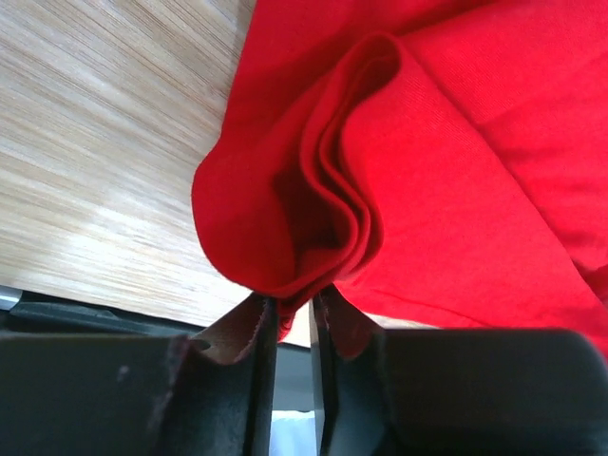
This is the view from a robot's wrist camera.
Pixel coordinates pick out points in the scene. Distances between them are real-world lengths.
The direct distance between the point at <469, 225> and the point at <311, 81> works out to 5 in.
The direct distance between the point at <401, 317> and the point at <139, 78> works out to 9 in.
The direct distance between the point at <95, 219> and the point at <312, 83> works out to 4 in.
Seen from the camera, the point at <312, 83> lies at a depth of 5 in.
